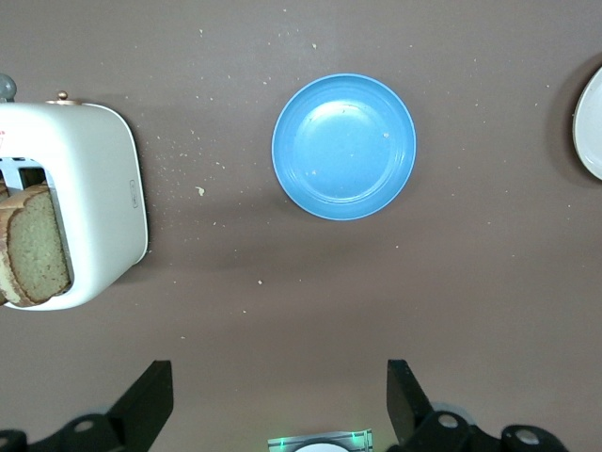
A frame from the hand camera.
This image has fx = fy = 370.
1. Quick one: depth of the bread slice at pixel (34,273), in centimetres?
34.3 centimetres.
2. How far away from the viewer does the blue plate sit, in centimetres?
51.5 centimetres.
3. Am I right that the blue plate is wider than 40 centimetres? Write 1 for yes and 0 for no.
0
